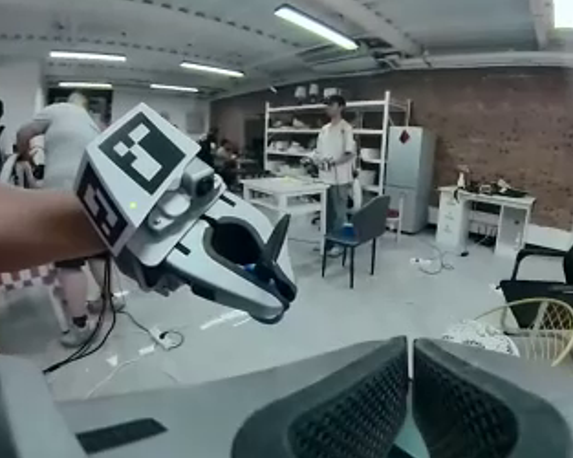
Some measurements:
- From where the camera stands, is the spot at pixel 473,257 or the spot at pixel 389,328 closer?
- When the spot at pixel 473,257 and the spot at pixel 389,328 are compared by distance to the camera, the closer is the spot at pixel 389,328.
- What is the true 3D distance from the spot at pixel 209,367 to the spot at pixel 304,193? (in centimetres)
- The direct distance between the spot at pixel 209,367 and the spot at pixel 304,193 works out to 179cm.
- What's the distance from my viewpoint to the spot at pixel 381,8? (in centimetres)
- The photo places the spot at pixel 381,8 at a depth of 278cm.
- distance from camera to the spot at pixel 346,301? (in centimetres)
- Along the camera's viewing axis, the spot at pixel 346,301 is 240cm out.
